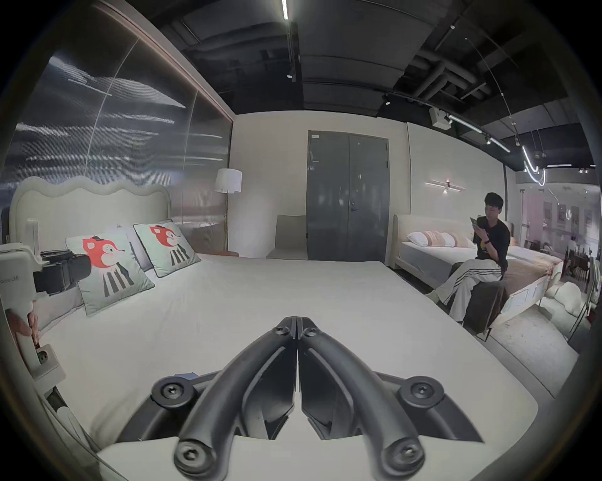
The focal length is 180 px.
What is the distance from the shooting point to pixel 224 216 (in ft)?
9.24

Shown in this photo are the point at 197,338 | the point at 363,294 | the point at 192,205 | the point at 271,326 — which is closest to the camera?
the point at 197,338

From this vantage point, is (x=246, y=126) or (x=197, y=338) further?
(x=246, y=126)

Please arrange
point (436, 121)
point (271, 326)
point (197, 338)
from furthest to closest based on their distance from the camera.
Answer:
point (436, 121)
point (271, 326)
point (197, 338)

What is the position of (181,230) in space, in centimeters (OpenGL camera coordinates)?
(-137.7, 13.4, -175.9)

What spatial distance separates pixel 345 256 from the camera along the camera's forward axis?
300.7 cm

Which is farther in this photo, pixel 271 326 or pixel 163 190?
pixel 163 190

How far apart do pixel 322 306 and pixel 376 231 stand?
2.58 m

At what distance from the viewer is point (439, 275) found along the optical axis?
5.205 ft

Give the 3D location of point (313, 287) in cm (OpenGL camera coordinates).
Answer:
(6.3, -23.3, -89.2)

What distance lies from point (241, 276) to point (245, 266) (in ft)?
0.63

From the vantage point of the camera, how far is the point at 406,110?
250.3 centimetres

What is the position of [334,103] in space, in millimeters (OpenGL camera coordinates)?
(556, 2323, -2385)

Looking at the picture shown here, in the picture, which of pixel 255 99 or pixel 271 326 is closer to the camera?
pixel 271 326

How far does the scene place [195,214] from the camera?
203.5 cm

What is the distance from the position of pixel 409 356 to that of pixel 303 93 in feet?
10.44

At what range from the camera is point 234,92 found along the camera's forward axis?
257.9 cm

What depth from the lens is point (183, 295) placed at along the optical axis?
2.266 ft

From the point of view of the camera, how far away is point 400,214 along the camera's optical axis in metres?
2.85

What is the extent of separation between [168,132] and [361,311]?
2.23 meters

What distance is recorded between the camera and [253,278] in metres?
0.98

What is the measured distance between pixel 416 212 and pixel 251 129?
3332mm

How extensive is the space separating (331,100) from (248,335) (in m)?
3.24
